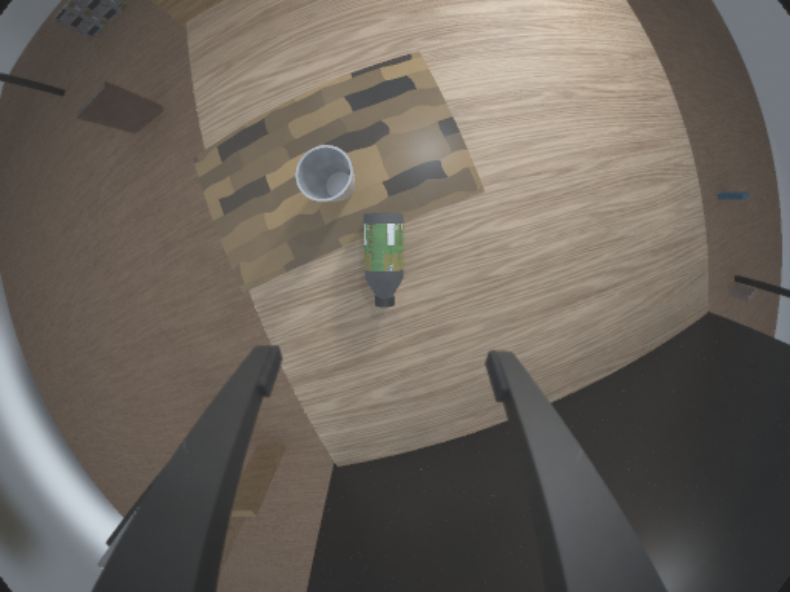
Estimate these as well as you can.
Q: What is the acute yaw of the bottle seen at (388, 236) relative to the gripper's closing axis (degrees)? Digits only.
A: 88
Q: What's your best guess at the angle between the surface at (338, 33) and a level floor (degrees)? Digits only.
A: 0
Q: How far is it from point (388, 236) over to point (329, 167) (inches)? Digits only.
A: 5.3
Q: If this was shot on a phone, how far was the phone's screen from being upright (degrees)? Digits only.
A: 77
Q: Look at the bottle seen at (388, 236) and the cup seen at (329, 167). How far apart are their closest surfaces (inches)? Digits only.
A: 1.4
